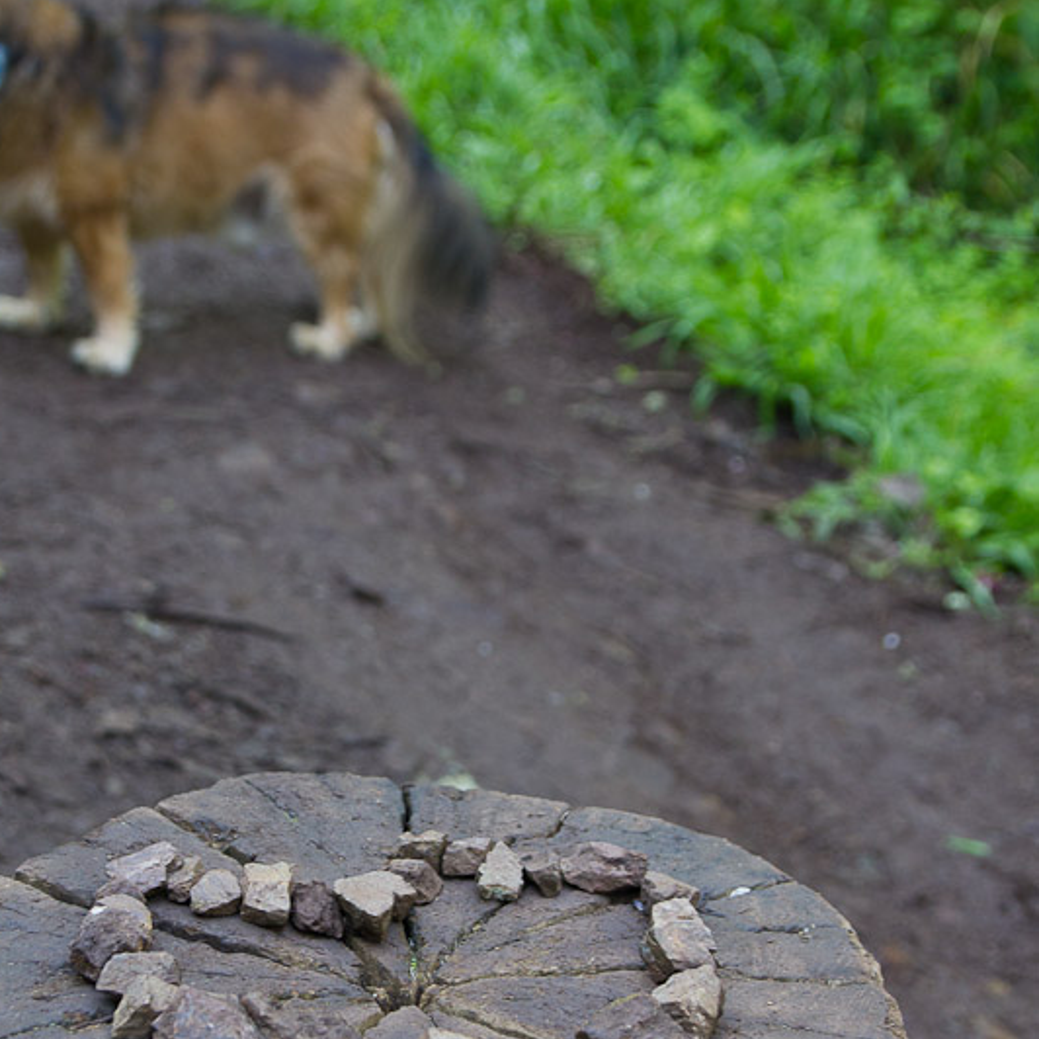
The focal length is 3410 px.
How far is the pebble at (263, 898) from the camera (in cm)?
188.2
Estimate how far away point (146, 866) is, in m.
1.892
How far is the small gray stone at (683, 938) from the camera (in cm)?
187.1
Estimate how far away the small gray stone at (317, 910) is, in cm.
188.1
